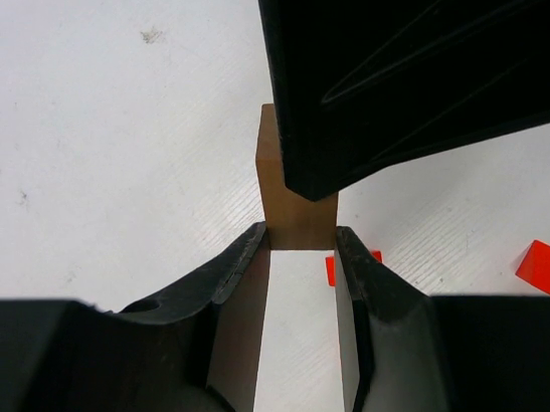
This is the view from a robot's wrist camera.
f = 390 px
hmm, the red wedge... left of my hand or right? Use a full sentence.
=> For alignment with the red wedge, the direction of travel is right.
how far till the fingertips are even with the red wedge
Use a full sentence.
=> Measured along the approach axis, the fingertips are short of the red wedge by 6.6 cm.
